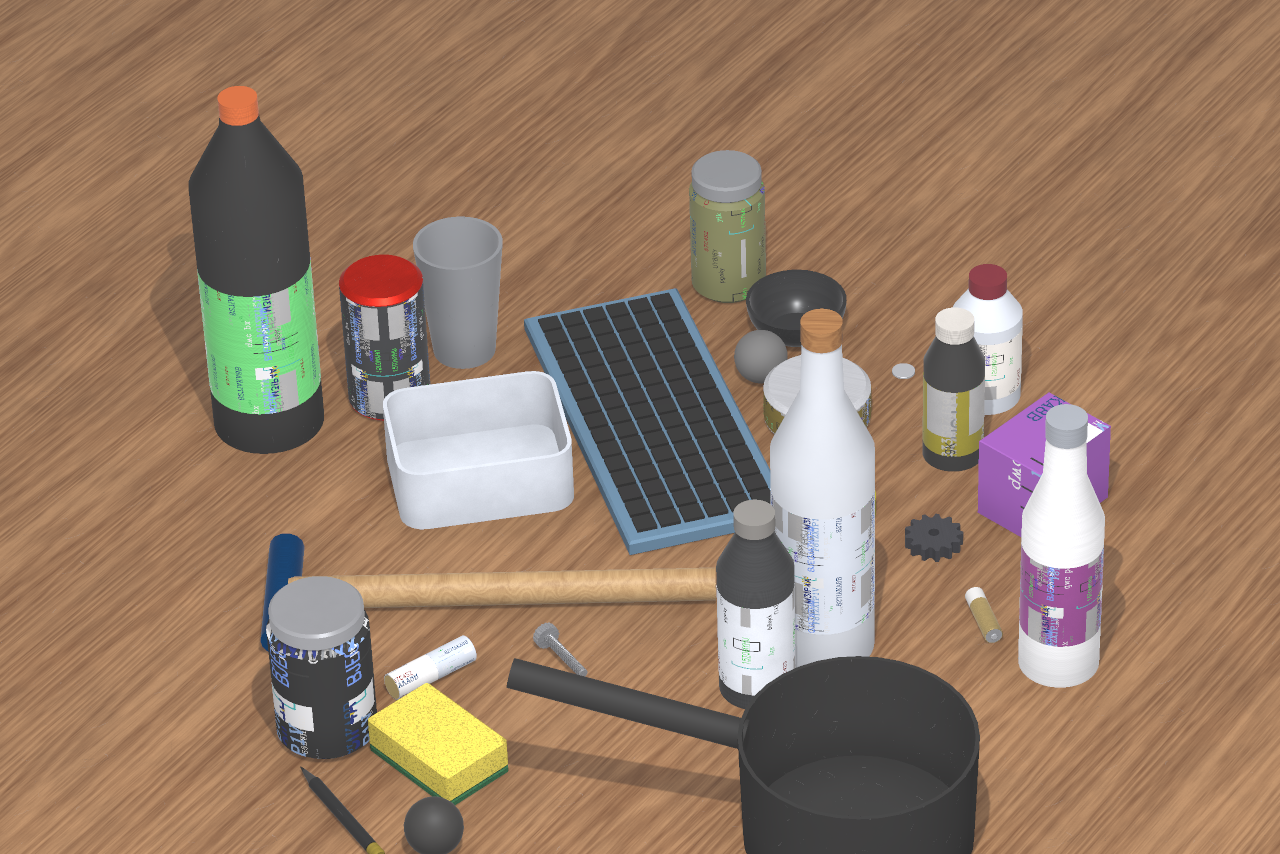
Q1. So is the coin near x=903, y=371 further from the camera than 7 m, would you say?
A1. Nope

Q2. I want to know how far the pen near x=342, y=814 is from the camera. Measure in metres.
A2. 3.42 m

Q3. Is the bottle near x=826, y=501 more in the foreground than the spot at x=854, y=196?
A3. Yep

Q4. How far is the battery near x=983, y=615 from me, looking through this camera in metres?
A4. 3.56 m

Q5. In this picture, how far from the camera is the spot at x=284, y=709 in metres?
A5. 3.46 m

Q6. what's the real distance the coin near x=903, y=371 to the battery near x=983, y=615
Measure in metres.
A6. 0.32 m

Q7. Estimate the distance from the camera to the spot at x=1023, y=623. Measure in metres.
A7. 3.50 m

